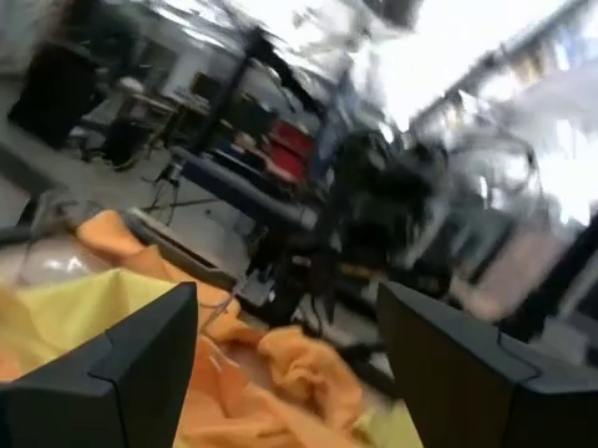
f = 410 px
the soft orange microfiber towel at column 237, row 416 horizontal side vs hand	Left
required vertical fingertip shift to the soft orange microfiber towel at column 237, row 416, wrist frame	Down: 28.7 centimetres
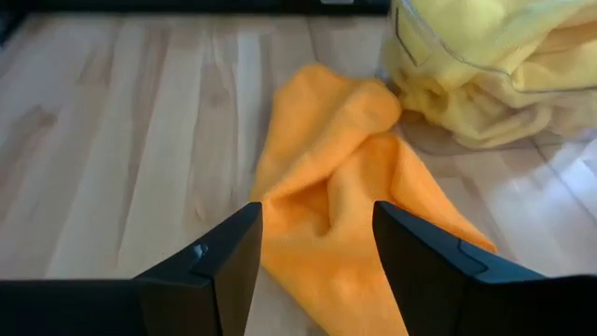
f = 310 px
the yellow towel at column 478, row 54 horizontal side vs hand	Right
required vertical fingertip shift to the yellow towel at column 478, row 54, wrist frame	Up: 5.4 centimetres
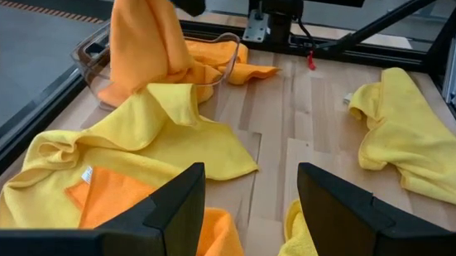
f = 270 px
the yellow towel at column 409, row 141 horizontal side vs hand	Right
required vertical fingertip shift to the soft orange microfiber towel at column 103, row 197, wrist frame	Down: 14.9 centimetres
